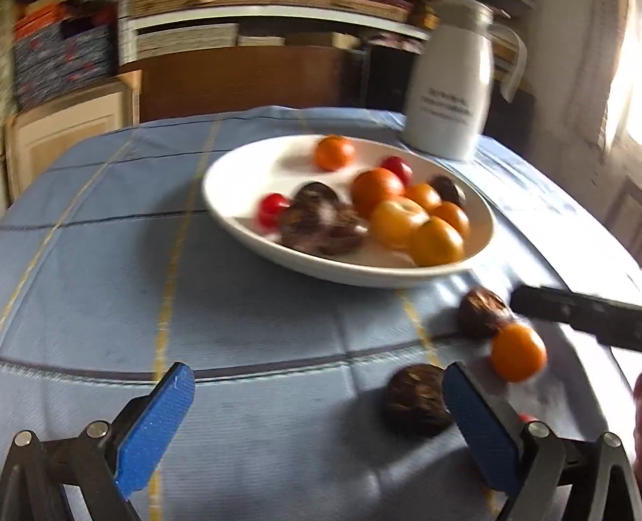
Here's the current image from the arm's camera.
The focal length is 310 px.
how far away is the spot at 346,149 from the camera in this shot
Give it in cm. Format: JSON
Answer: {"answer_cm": 32.2}
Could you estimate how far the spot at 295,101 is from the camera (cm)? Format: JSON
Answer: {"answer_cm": 108.8}
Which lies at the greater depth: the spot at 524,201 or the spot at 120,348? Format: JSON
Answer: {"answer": "spot at 524,201"}
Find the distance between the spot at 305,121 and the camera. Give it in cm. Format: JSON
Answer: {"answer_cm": 53.1}
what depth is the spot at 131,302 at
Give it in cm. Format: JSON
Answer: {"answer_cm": 17.6}
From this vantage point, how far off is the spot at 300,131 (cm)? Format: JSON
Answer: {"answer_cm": 48.4}
